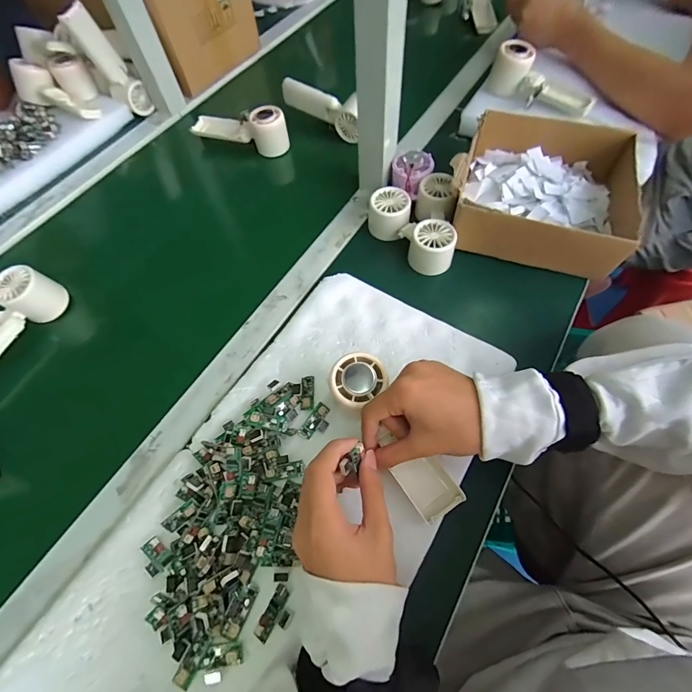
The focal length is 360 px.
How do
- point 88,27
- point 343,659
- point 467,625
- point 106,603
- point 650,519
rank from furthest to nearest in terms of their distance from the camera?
point 88,27
point 467,625
point 650,519
point 106,603
point 343,659

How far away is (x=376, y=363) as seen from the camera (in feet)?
1.136

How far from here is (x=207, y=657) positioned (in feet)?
0.936

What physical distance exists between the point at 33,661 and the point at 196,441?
204 millimetres

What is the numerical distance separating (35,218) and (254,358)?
0.458 metres

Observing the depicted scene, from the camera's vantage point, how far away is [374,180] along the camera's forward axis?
513mm

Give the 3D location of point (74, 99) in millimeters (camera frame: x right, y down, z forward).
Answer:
(-473, -429, 630)

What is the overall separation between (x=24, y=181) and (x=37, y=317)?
0.278 metres

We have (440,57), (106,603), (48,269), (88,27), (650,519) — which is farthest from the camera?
(440,57)

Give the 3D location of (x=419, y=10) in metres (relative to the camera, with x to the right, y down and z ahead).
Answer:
(0.163, -0.746, 0.806)

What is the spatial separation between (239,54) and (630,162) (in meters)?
0.706

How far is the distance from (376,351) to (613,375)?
0.715 ft

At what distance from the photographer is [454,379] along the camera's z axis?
29.9 cm

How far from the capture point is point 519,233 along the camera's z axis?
16.78 inches

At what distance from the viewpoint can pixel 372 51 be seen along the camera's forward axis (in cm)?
38.2

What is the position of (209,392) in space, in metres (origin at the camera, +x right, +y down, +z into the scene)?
(-0.156, 0.053, 0.413)

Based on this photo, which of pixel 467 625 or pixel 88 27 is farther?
pixel 88 27

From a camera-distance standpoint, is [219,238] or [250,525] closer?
[250,525]

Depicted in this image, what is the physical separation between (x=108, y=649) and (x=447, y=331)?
1.406 ft

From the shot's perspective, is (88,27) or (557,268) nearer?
(557,268)

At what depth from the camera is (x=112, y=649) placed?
0.973 ft

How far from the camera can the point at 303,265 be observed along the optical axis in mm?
488

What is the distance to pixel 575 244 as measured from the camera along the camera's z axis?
404 millimetres
